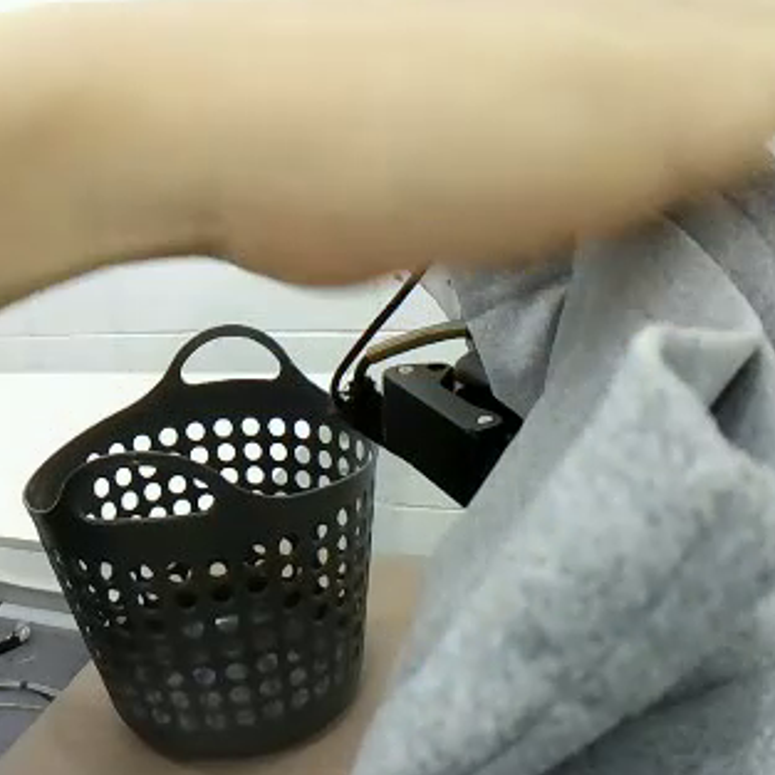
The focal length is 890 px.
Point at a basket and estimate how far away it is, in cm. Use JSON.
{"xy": [216, 588], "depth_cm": 52.2}
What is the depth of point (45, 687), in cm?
196.9
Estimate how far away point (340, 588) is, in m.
0.577
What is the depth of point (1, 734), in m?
1.836
